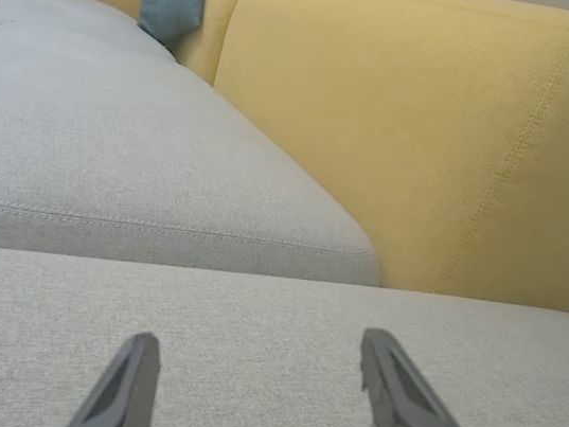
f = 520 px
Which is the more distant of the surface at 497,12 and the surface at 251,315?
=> the surface at 497,12
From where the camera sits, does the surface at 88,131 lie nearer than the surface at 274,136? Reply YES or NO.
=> YES
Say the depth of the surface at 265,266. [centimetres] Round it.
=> 60 cm
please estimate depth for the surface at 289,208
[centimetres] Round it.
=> 67 cm
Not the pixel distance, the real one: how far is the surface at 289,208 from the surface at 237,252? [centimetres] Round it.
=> 12 cm
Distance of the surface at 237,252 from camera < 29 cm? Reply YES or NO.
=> NO
